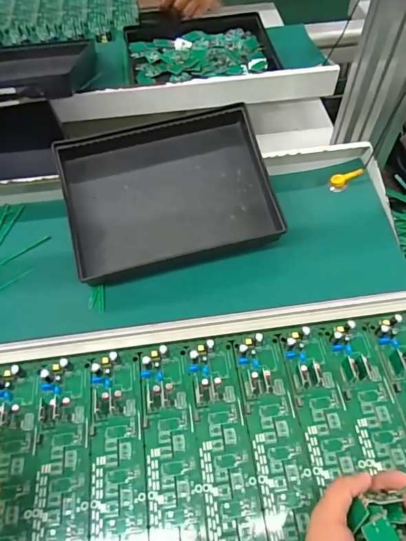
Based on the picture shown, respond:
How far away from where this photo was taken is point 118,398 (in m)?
0.393

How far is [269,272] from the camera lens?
0.486 m

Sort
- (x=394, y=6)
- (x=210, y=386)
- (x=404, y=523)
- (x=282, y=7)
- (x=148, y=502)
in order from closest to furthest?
(x=404, y=523) → (x=148, y=502) → (x=210, y=386) → (x=394, y=6) → (x=282, y=7)

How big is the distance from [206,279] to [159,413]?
0.157 meters

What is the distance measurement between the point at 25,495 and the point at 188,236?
294 millimetres

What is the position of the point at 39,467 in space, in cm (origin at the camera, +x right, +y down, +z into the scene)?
(-14.5, 17.5, 36.4)

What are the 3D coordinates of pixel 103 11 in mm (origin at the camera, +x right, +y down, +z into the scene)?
(-193, -502, 793)

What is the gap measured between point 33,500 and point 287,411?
236mm

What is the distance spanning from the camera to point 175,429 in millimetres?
379

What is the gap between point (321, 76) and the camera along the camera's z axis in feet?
1.984

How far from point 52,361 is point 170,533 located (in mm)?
195

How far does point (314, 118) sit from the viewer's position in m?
0.788

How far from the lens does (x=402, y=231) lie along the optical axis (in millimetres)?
590

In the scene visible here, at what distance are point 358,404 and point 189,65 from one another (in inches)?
21.57

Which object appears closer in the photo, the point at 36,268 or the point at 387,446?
the point at 387,446

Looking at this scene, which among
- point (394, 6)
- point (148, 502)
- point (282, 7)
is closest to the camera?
point (148, 502)

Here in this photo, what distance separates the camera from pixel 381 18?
487 mm

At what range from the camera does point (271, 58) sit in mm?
644

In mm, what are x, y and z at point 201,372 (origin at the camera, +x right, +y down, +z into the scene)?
(-1, 100, 404)

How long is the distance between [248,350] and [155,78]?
1.512 feet

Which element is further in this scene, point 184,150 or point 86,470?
point 184,150

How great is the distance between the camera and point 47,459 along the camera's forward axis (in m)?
0.367

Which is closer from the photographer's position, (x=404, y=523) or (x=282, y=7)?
(x=404, y=523)
